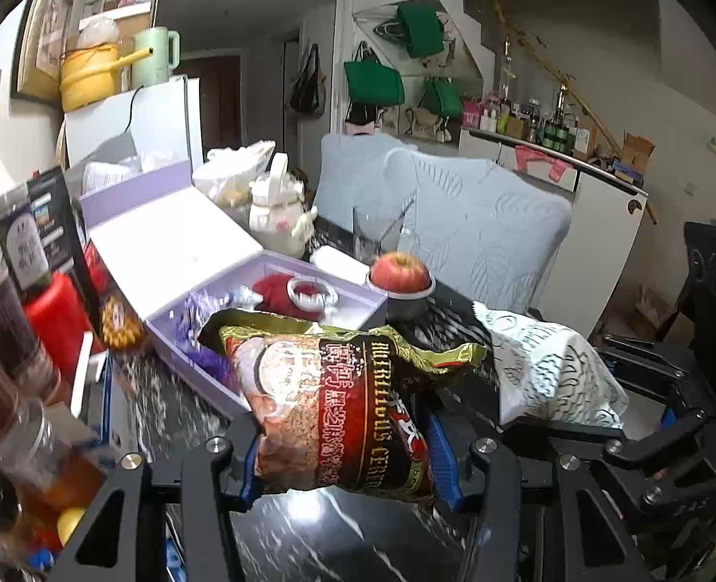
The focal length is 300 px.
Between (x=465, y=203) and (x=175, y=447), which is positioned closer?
(x=175, y=447)

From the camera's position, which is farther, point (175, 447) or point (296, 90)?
point (296, 90)

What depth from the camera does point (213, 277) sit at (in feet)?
1.256

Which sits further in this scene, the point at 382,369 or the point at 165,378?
the point at 165,378

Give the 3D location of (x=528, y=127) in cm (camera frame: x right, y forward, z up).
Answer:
(97.6, 131.9, 94.8)

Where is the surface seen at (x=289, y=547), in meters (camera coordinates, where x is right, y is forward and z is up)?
(-0.052, 0.167, -0.202)

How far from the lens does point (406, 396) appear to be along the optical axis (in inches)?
3.64

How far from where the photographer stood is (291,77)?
7.968 ft

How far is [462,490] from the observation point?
6.0 cm

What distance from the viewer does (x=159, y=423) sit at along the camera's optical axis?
0.246m

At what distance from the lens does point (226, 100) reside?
2.945 m

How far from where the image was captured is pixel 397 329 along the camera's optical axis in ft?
1.328

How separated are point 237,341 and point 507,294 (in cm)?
55.8

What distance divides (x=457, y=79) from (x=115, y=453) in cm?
290.2

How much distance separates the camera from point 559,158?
117.9 centimetres

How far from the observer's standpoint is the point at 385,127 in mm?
2028

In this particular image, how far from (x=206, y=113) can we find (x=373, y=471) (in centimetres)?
407.4

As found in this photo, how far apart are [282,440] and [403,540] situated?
20.9 cm

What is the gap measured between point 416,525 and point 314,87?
247.3 cm

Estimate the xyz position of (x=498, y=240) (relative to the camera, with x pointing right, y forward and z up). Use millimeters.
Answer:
(281, 548, 104)

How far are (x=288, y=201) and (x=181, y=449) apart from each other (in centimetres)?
39.2

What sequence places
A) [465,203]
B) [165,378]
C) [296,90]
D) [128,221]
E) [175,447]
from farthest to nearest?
[296,90], [465,203], [128,221], [165,378], [175,447]

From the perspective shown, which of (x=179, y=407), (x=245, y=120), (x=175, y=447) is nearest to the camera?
(x=175, y=447)
